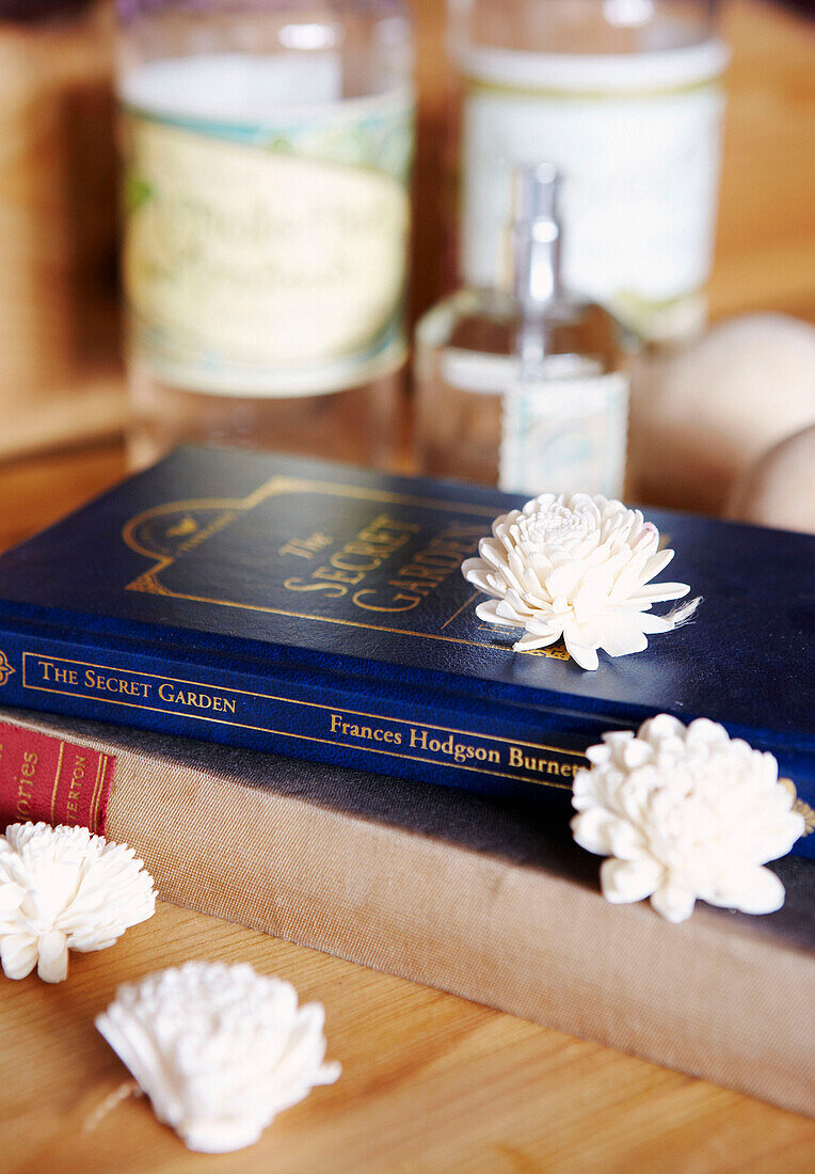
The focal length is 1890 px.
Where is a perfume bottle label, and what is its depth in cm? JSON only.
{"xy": [268, 247], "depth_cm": 52.4}
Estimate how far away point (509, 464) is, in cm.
51.1
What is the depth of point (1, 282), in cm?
58.8
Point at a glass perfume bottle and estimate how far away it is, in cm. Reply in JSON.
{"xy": [523, 370], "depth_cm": 51.6}
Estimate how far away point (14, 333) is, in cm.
59.9
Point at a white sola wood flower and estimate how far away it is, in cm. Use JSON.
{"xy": [219, 1048], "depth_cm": 32.0}
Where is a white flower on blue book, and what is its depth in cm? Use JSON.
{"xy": [575, 577], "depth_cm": 36.7}
